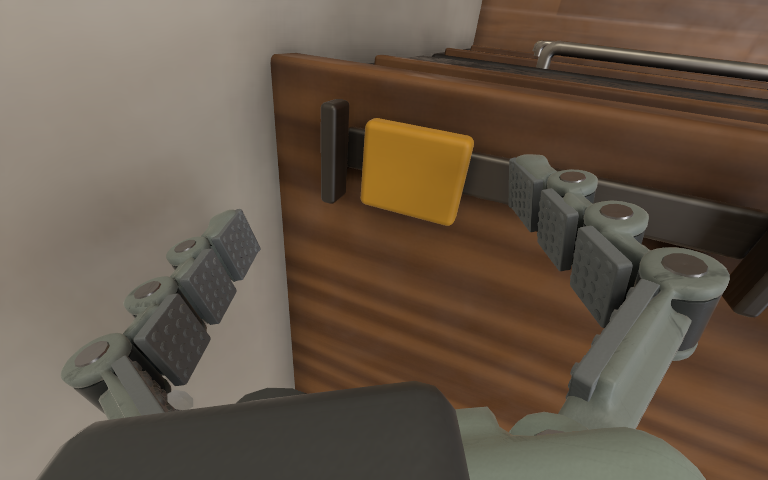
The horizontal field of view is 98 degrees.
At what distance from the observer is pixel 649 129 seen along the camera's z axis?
0.164m

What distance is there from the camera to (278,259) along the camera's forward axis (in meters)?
0.290

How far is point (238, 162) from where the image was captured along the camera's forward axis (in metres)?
0.213

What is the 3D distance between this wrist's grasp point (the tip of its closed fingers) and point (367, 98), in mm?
91

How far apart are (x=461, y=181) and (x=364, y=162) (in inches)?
2.16

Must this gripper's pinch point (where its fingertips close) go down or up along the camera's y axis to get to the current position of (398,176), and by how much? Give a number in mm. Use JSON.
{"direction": "up", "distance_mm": 20}

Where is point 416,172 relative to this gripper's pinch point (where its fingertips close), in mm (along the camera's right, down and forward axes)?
(21, -21, 32)

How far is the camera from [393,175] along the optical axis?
0.186 meters

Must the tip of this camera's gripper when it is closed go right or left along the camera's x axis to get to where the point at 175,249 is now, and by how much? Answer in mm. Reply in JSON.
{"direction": "left", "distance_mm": 74}

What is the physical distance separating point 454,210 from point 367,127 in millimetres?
65

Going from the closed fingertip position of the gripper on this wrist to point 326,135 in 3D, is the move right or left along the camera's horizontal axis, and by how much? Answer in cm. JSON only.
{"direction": "left", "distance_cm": 2.8}

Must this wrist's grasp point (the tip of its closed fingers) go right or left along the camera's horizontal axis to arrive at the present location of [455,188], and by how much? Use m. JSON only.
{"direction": "right", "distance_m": 0.041}

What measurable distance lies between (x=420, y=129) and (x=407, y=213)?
0.047 metres

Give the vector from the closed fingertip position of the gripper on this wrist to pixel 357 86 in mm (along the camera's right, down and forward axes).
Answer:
(-12, -78, 55)

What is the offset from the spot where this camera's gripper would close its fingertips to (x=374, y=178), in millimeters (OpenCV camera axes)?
(-2, -20, 42)

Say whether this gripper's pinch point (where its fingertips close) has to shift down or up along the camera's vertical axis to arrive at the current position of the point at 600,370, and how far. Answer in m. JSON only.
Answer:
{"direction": "down", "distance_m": 0.038}

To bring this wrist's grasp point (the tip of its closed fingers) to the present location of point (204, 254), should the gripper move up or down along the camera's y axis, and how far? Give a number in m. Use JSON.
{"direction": "down", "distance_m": 0.020}

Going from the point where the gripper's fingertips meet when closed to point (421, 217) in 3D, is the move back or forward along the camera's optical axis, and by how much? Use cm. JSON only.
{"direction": "forward", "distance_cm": 4.4}

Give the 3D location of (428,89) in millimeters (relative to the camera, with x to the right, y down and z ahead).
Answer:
(25, -85, 190)

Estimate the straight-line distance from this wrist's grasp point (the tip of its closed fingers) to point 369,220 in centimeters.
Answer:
9.9
